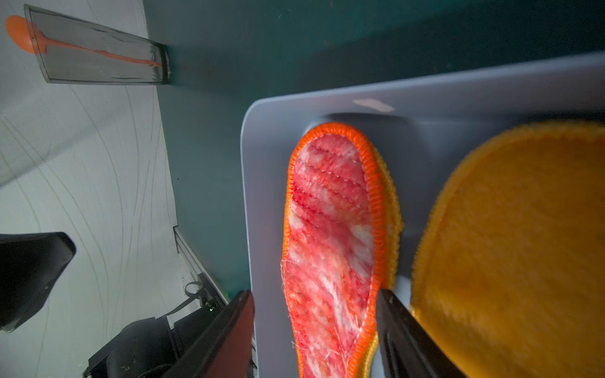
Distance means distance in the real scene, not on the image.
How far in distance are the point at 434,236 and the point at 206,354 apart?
0.294 feet

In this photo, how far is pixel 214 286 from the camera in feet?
1.186

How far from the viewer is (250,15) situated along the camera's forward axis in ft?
0.563

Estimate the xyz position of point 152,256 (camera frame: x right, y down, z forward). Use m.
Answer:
(-0.426, 0.184, 0.576)

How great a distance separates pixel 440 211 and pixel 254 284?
121 millimetres

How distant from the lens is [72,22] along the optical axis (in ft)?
0.901

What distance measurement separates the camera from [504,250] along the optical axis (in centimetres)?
7.2

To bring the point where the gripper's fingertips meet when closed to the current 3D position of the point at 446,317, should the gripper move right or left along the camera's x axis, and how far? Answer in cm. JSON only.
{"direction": "right", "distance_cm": 5.6}

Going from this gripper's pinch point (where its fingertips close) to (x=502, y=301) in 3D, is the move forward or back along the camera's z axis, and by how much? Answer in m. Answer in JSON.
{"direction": "back", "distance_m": 0.021}

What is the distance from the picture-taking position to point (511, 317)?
0.072 m

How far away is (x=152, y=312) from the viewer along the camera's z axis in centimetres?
61.9

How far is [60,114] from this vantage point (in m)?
0.401

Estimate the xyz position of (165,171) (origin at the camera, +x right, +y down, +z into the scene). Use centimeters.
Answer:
(-36.4, -2.9, 53.8)

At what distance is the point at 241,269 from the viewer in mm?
263

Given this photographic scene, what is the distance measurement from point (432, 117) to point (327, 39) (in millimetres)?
74

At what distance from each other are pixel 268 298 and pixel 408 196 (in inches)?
4.70

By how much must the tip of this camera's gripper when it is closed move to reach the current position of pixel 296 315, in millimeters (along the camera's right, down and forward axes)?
(-9, 32, 47)

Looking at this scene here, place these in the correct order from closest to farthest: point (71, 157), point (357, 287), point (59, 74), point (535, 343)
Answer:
point (535, 343)
point (357, 287)
point (59, 74)
point (71, 157)

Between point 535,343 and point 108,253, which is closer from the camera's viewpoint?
point 535,343

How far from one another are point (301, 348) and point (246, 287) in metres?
0.138

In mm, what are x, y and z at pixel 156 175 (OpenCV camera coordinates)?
(-379, -21, 528)

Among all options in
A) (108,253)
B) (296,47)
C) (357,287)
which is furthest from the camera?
(108,253)

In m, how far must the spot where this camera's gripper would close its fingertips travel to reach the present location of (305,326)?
0.056

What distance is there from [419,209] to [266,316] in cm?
13.1

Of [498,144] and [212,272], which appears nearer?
[498,144]

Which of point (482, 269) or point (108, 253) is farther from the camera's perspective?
point (108, 253)

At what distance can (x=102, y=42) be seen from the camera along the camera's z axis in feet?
0.971
